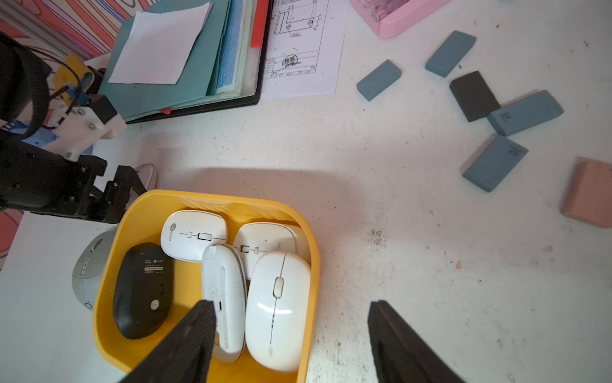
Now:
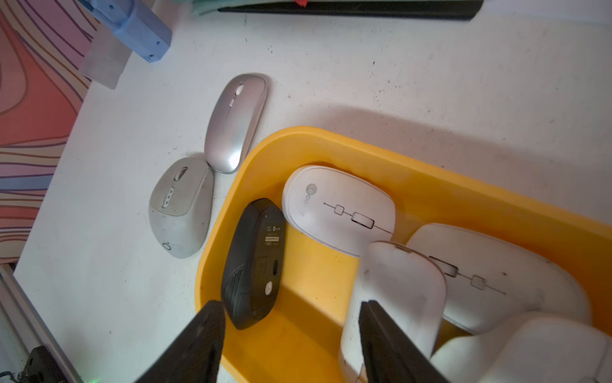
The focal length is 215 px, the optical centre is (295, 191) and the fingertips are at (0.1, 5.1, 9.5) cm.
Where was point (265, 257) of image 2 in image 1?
[146, 282]
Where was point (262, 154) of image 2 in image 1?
[134, 213]
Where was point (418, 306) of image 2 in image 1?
[222, 275]
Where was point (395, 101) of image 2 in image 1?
[227, 157]
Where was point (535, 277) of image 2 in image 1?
[278, 236]
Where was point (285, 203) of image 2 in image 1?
[161, 241]
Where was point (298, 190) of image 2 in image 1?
[167, 230]
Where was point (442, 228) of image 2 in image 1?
[247, 226]
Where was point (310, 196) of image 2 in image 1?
[172, 231]
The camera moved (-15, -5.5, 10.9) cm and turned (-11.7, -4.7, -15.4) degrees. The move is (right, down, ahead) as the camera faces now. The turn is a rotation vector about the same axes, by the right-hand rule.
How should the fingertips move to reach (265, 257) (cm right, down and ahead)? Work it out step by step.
Match in image 1: (146, 282)
Lens distortion: small
Without the rotation = (146, 282) rotated by (11.7, 4.7, 15.4) degrees = (165, 195)
Parallax in x = 165 − 265 = -100 px
Pixels from centre = 165 − 295 = -130 px
Depth = (focal length × move right − pixels from centre × move ahead) / parallax = (215 × (-15) − (-130) × 10.9) / (-100) = (-3225 − (-1417)) / (-100) = -1808 / (-100) = 18.1 cm
Right of the camera ≈ -2.5 cm
Down from the camera ≈ 5.2 cm
Offset = (right, down, depth) − fingertips = (-2.5, 5.2, 18.1) − (0.1, 5.1, 9.5) = (-2.6, 0.1, 8.6) cm
Between the fingers? no
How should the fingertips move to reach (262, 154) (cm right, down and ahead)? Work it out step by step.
Match in image 1: (134, 213)
Lens distortion: small
Without the rotation = (134, 213) rotated by (11.7, 4.7, 15.4) degrees = (163, 130)
Parallax in x = 163 − 262 = -99 px
Pixels from centre = 163 − 295 = -132 px
Depth = (focal length × move right − pixels from centre × move ahead) / parallax = (215 × (-15) − (-132) × 10.9) / (-99) = (-3225 − (-1438.8)) / (-99) = -1786.2 / (-99) = 18.0 cm
Right of the camera ≈ -2.8 cm
Down from the camera ≈ -2.9 cm
Offset = (right, down, depth) − fingertips = (-2.8, -2.9, 18.0) − (0.1, 5.1, 9.5) = (-2.9, -8.0, 8.5) cm
Between the fingers? no
